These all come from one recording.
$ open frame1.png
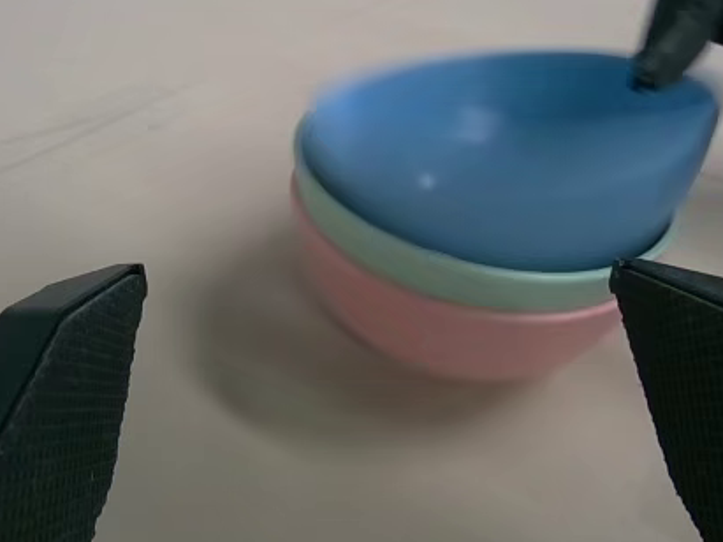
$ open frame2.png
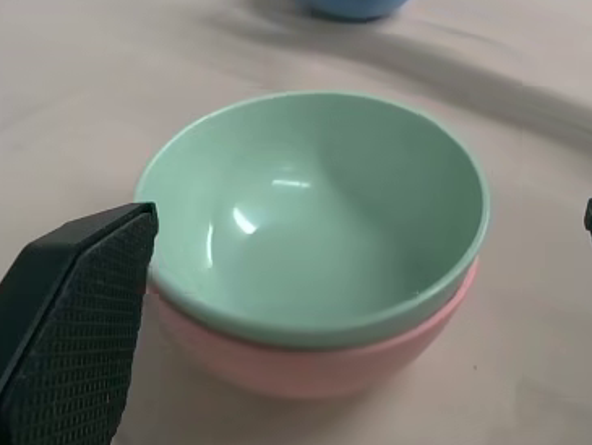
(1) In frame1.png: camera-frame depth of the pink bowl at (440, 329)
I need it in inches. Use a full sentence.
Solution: The z-distance from the camera to the pink bowl at (440, 329) is 8.5 in.
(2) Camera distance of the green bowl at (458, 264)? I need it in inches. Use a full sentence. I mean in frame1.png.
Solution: The green bowl at (458, 264) is at a depth of 7.9 in.
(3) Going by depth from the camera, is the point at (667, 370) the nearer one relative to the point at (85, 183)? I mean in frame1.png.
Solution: yes
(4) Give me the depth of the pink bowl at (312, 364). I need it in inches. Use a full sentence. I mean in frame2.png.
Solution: The camera depth at the pink bowl at (312, 364) is 7.8 in.
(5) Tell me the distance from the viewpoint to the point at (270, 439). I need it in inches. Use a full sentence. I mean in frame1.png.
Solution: The point at (270, 439) lies at roughly 9.0 in from the camera.
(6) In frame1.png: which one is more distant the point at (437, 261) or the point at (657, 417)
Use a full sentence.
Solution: Looking at the point at (437, 261) and the point at (657, 417), the one further back is the point at (437, 261).
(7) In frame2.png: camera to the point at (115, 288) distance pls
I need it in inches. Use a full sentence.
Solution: The point at (115, 288) appears at a camera distance of 3.3 in.
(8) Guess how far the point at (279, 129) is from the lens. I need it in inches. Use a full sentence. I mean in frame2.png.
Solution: The point at (279, 129) has a depth from the camera of 11.4 in.
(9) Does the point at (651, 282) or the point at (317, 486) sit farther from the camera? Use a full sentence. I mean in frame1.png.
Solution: Of the point at (651, 282) and the point at (317, 486), the camera is farther from the point at (317, 486).
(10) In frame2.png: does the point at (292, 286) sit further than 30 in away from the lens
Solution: no
